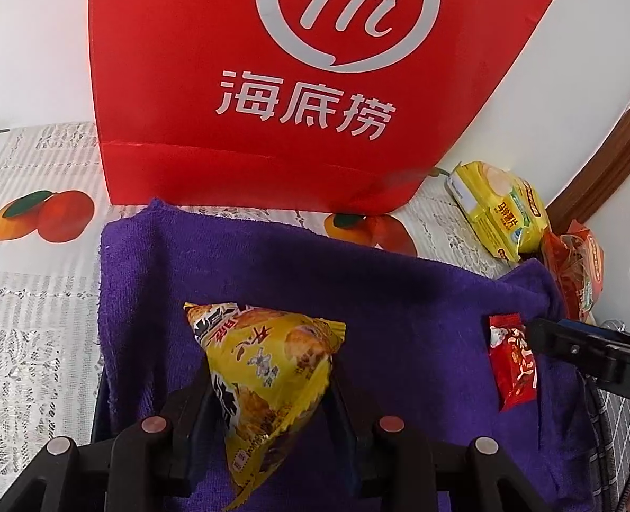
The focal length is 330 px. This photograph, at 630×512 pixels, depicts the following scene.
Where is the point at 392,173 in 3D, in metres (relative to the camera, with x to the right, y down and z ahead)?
(0.053, -0.056, 0.213)

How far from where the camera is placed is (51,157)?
0.185 metres

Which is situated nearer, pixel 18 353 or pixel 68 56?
pixel 18 353

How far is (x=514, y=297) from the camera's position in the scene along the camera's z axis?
0.224 metres

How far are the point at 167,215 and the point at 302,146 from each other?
0.083 metres

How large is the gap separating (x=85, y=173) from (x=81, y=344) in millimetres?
135

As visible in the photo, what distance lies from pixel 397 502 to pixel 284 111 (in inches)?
6.47

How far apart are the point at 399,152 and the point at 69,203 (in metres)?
0.220

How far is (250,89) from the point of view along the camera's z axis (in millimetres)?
140

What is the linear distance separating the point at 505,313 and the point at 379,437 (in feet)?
0.673

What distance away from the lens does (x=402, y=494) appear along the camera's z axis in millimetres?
51

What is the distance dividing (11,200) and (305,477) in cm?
25.5

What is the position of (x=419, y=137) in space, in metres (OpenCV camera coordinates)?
(0.067, -0.074, 0.188)

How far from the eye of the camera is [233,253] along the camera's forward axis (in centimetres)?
15.8

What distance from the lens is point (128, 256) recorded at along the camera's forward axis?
0.416 feet

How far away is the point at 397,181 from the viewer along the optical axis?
22.4 centimetres

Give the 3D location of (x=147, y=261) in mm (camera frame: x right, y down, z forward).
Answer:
(-74, 2, 131)

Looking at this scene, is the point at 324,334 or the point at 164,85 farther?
the point at 164,85

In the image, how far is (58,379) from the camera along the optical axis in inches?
4.30

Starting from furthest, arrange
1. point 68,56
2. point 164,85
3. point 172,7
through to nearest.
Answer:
point 68,56, point 164,85, point 172,7

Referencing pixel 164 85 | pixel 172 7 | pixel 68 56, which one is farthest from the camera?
pixel 68 56

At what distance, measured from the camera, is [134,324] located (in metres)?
0.116

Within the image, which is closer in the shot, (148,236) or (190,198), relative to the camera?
(148,236)
